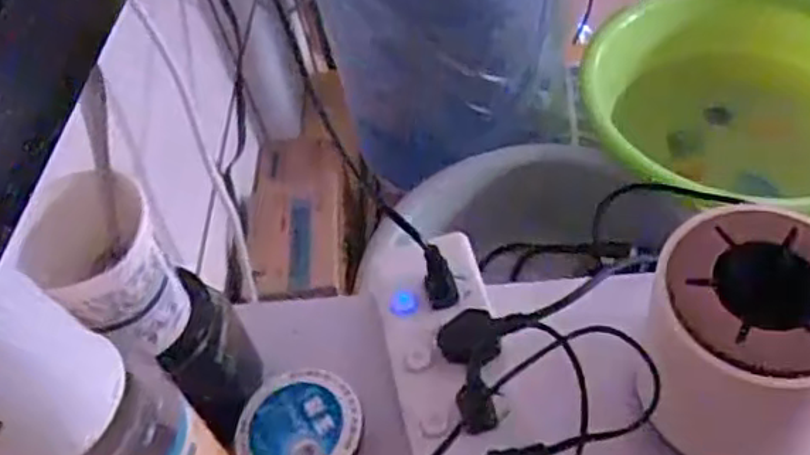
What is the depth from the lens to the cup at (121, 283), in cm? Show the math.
Edge pixels: (43, 201), (189, 318)
True size across the view ≈ 9.5 cm
Size in pixels = √((189 − 43)² + (318 − 201)²) = 187 px
Focal length ≈ 790 px
Depth = focal length × true size / size in pixels = 790 × 9.5 / 187 = 40.1 cm
